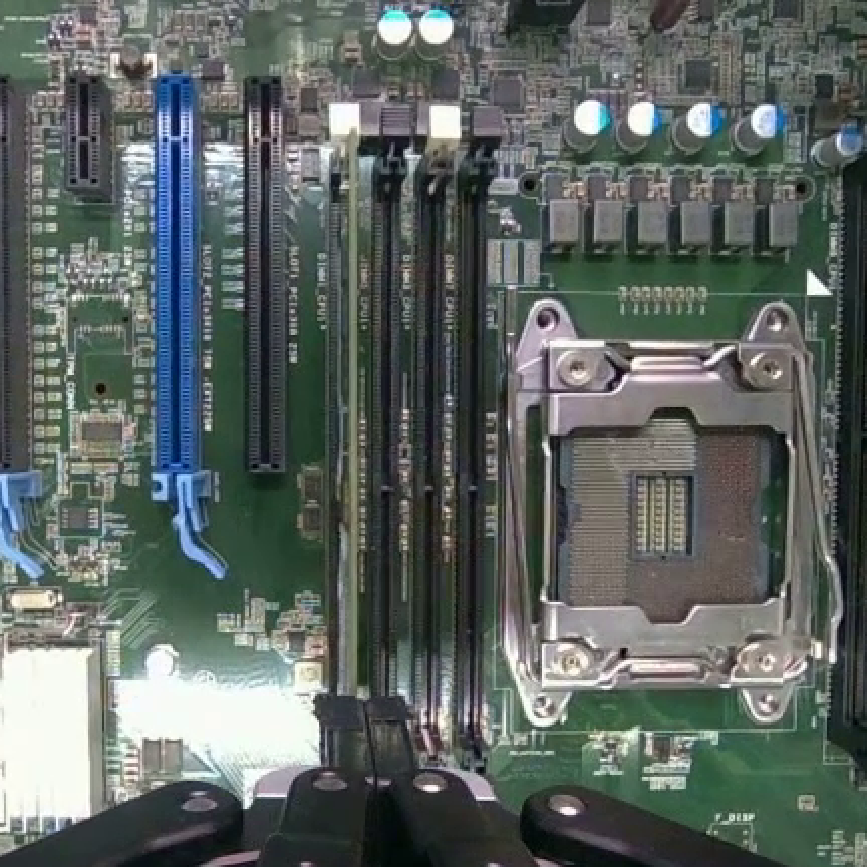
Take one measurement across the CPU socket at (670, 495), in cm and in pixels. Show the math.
Physical span ≈ 8.3 cm
Edge pixels: (670, 342), (670, 687)
Span in the image = 687 - 342 = 345 px
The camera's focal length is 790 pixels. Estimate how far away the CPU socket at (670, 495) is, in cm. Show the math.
Depth = focal length · physical span / span in the image = 790 · 8.3 / 345 = 19.0 cm
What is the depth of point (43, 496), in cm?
19.2
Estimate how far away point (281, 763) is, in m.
0.195
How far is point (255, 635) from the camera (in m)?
0.194
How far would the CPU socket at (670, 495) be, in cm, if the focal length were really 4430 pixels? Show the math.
Depth = focal length · physical span / span in the image = 4430 · 8.3 / 345 = 106.6 cm
